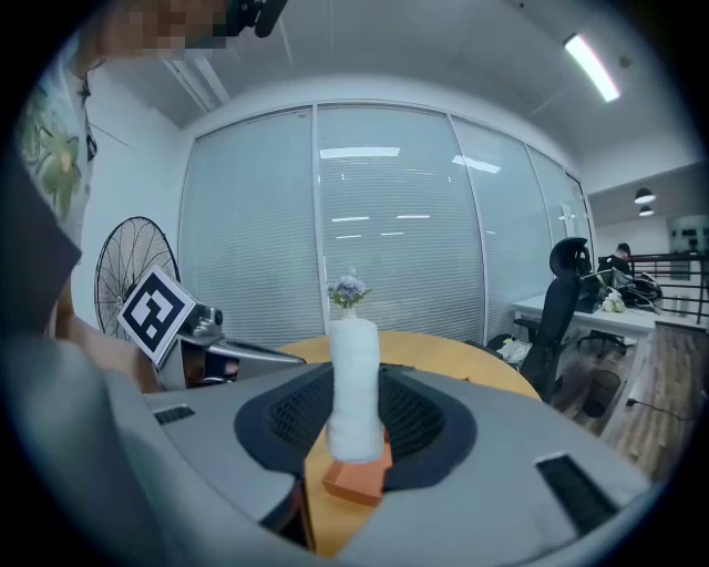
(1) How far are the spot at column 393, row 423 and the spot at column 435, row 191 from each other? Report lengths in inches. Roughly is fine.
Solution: 50 inches.
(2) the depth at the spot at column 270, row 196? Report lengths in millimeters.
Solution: 933 millimeters.
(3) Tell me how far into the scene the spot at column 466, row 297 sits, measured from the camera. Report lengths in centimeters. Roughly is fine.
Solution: 103 centimeters.
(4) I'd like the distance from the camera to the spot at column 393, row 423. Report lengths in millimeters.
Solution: 82 millimeters.
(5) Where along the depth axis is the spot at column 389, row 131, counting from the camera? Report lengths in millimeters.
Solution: 970 millimeters.
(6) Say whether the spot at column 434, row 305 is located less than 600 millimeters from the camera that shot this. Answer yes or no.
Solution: No.
